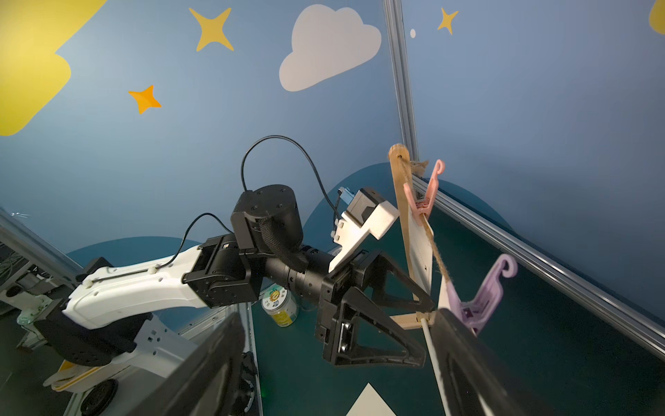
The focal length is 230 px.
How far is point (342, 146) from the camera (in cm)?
71.9
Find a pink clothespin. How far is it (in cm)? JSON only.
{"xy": [433, 188], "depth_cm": 23.9}
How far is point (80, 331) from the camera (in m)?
0.340
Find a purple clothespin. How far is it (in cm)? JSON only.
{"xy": [474, 312], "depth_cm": 15.8}
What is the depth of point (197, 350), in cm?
7.3
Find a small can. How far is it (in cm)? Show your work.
Location: (280, 306)
Edges: (266, 289), (294, 319)
Size in the image = √((294 - 266)² + (319 - 289)²) = 41 px
Actual size ≈ 11.6 cm
Distance = focal length × actual size / size in the image = 230 × 11.6 / 41 = 65.1 cm
